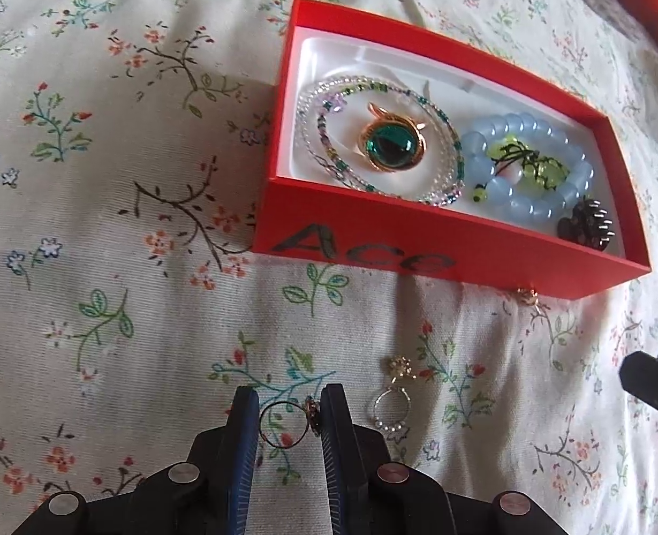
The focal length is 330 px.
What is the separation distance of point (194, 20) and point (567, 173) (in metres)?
0.210

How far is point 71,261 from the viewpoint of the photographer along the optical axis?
124 mm

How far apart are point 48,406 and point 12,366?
2.1 cm

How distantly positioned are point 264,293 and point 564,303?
0.163 metres

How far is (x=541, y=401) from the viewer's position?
6.56 inches

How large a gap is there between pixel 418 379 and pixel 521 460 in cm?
6.8

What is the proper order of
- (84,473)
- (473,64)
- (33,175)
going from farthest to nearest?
1. (473,64)
2. (33,175)
3. (84,473)

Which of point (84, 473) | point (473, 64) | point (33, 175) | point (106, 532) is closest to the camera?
point (106, 532)

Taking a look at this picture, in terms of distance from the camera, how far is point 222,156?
0.159 metres

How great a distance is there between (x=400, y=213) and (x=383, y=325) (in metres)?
0.060

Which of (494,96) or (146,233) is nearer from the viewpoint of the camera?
(146,233)

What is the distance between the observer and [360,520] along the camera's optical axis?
67mm

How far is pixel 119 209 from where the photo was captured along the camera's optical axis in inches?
5.36

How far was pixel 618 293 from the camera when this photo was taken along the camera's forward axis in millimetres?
209

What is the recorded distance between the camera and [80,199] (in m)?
0.132

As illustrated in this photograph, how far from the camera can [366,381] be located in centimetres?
15.2

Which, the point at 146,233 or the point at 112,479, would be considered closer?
the point at 112,479

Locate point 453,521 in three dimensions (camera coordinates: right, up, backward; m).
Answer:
(0.025, -0.048, -0.062)

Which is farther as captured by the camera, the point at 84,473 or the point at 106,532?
the point at 84,473

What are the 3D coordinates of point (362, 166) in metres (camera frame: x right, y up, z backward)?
(0.012, 0.036, -0.139)

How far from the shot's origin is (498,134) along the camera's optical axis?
0.157 metres

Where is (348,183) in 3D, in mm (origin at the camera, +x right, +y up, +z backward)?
(7, 29, -132)

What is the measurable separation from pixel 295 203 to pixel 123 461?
0.351ft
